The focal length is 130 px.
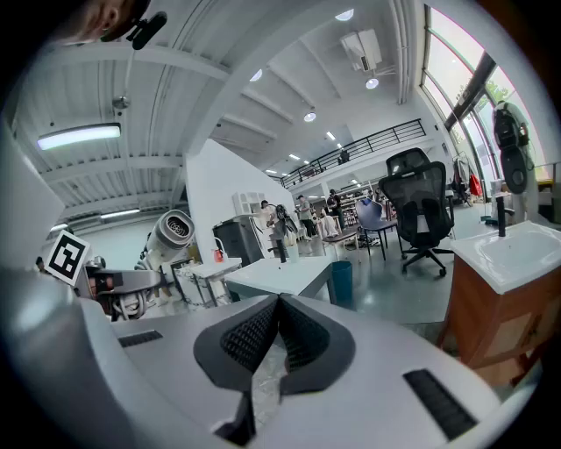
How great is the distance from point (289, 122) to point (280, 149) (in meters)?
1.50

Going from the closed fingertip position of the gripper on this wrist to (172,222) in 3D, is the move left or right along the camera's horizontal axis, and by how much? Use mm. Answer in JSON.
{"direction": "left", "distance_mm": 180}

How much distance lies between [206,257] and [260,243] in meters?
0.88

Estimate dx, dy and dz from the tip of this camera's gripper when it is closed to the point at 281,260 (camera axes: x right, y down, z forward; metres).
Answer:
(0.010, 0.202, 0.863)

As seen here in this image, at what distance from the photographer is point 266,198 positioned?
13.218 feet

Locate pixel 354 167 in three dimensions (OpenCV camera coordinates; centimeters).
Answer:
(326.9, -264.1, 518.1)

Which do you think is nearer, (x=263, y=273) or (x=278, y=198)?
(x=263, y=273)

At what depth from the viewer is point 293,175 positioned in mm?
7045

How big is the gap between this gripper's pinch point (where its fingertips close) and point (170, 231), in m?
0.19

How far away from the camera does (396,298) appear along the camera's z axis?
2.450 feet

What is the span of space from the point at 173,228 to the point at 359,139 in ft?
23.82

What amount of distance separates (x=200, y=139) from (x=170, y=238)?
2.21 meters

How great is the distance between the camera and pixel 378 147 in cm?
458.4

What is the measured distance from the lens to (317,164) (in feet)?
20.96

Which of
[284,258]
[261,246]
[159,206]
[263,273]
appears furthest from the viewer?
[159,206]

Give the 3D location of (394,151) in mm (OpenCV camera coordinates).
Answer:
(4701, -3127, 4076)

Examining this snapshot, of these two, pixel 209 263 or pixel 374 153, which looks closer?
pixel 209 263

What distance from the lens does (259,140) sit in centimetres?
615.6

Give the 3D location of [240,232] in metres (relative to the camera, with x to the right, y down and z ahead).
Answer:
(-0.582, 0.097, 1.830)

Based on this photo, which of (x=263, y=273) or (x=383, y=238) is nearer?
(x=263, y=273)

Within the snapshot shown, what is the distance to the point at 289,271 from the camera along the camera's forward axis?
76.7 cm

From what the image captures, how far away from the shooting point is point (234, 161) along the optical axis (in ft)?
11.02

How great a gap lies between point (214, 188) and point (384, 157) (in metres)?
6.46

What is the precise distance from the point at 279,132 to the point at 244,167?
432.1 cm

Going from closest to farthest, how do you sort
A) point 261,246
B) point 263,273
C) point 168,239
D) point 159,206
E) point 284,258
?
point 168,239
point 263,273
point 284,258
point 261,246
point 159,206

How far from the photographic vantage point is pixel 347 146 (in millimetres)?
5516

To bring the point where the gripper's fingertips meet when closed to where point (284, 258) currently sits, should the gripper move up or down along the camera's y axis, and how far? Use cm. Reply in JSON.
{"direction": "down", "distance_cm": 18.8}
